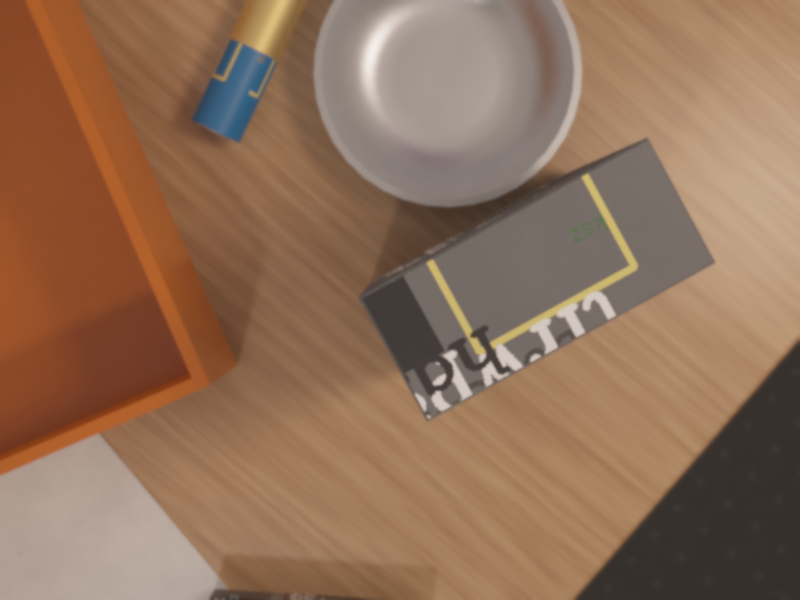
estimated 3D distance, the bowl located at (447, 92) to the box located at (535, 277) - 17.4 centimetres.
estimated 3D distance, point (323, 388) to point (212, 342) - 5.7 centimetres.
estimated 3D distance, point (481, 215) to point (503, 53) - 6.5 centimetres.
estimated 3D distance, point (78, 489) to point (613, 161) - 27.8 centimetres.
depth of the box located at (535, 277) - 35.2 centimetres.
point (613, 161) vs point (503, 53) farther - Point (503, 53).
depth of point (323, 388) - 51.6 centimetres.
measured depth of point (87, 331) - 51.1 centimetres.
